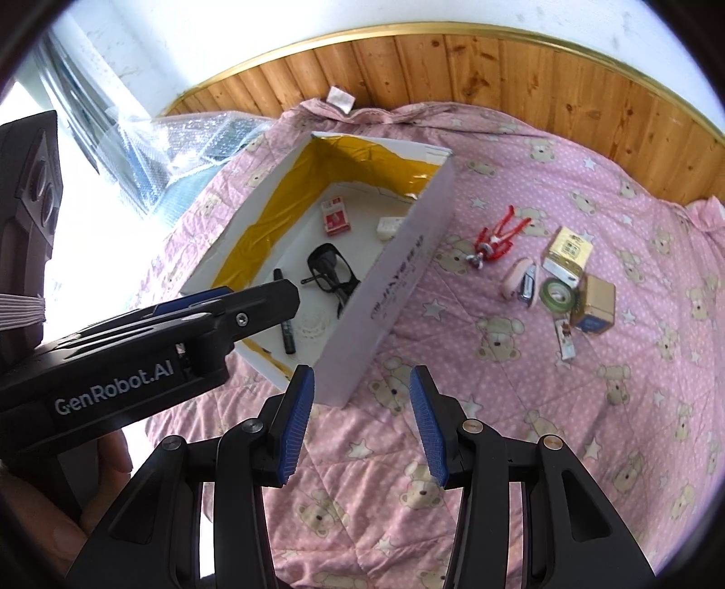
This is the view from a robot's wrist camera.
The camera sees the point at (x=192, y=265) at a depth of 509 millimeters.
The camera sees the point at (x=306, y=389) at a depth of 105 millimeters.
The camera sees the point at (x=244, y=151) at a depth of 553 millimeters.
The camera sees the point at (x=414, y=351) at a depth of 317 millimeters.
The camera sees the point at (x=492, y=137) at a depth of 397 millimeters.
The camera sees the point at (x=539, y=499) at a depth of 48 millimeters.
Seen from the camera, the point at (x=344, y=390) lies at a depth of 285 millimeters.
